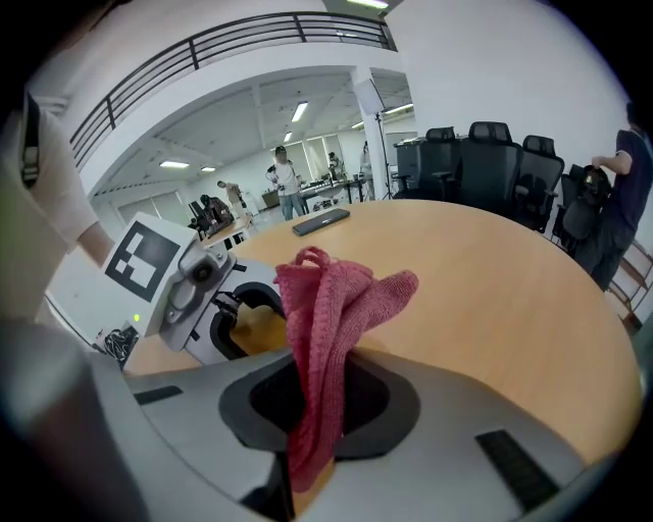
The depth at point 446,190 is 100 cm.
Point 246,289 has a depth from the camera of 14 cm.
Point 407,353 and point 446,190 are 149 cm apart.
Seen from the camera, point 461,319 lies at a depth of 13 cm.
Point 181,252 has a depth from the camera of 10 cm.
Of point 206,337 and point 407,353, the more distant from the viewpoint is point 407,353.
The distance from point 246,289 to point 461,319 is 22 cm.
